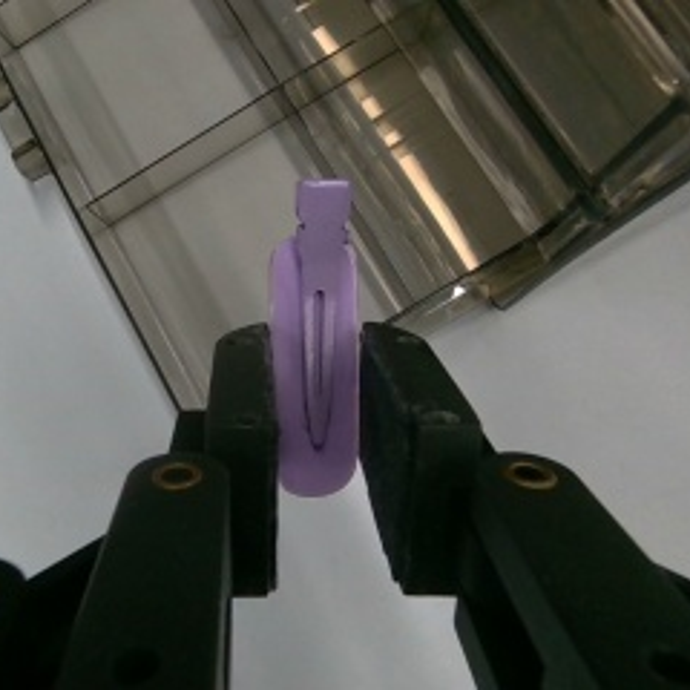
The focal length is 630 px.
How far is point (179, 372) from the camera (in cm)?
18.4
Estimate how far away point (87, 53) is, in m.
0.201
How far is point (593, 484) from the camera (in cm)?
16.8
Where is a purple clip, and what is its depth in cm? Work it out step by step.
Pixel: (314, 326)
Endpoints: (271, 339), (357, 339)
Span in the image = 357 - 271 = 86 px
True span: about 1.3 cm
Depth = focal length * true span / span in the image = 630 * 1.3 / 86 = 9.5 cm
